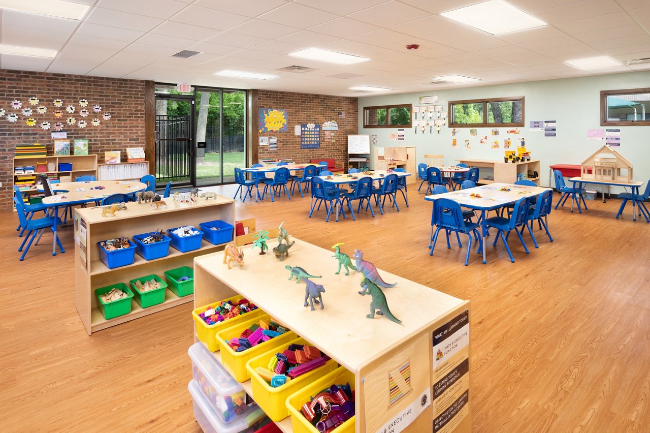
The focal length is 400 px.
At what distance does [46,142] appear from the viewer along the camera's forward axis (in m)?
7.94

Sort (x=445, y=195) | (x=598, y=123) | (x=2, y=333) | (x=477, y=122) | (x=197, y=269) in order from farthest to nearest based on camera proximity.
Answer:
1. (x=477, y=122)
2. (x=598, y=123)
3. (x=445, y=195)
4. (x=2, y=333)
5. (x=197, y=269)

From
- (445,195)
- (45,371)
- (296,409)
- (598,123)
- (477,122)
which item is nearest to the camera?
(296,409)

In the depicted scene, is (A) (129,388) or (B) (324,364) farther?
(A) (129,388)

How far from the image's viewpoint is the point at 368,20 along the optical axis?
430 centimetres

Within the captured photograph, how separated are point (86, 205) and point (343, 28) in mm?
4903

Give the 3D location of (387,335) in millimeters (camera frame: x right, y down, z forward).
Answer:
(205, 388, 1302)

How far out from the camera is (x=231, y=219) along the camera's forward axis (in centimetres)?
378

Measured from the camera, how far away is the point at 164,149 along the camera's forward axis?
988cm

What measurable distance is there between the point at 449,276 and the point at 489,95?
7.87 m

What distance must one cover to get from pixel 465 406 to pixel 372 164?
40.6ft

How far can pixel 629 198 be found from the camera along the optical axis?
6785 millimetres

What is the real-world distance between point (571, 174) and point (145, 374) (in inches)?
375

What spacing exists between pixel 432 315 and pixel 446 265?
324 cm

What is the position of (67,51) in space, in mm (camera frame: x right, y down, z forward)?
(-3734, -2399, 5781)

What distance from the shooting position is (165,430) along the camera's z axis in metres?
2.01

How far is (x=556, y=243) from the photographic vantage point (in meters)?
5.34

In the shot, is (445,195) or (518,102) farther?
(518,102)

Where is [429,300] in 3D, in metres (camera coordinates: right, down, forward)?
(0.41, 0.33, 1.56)

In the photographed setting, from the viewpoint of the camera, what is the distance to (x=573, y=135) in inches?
357

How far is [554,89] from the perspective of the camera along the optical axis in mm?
9211

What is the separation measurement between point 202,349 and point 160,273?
6.16 feet
